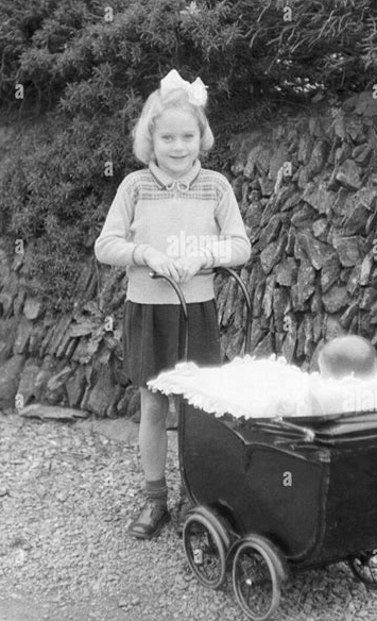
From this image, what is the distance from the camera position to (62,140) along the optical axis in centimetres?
559

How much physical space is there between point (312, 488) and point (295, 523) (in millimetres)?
171

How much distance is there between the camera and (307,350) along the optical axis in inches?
179

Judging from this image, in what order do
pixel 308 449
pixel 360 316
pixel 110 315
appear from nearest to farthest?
pixel 308 449 → pixel 360 316 → pixel 110 315

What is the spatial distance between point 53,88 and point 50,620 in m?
3.55

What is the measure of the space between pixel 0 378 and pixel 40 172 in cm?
128

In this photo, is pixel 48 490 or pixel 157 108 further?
pixel 48 490

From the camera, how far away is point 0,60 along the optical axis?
19.9 feet

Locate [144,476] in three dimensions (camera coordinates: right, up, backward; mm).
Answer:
(-189, -720, -4010)

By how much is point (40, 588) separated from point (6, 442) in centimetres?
157

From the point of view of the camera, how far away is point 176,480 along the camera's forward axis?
14.7ft

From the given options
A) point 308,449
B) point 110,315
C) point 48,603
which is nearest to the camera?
point 308,449

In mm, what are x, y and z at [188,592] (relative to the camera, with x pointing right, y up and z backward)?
(0, -1065, -3513)

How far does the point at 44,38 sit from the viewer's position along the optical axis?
5.60 metres

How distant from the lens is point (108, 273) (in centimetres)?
536

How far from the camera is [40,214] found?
18.3ft

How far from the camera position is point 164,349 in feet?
12.3

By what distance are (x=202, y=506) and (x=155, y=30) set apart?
279 centimetres

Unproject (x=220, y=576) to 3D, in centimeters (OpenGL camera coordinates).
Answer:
(12, -97, -338)

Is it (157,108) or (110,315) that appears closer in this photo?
(157,108)

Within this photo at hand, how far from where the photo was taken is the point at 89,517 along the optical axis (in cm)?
423

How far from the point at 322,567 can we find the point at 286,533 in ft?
1.08
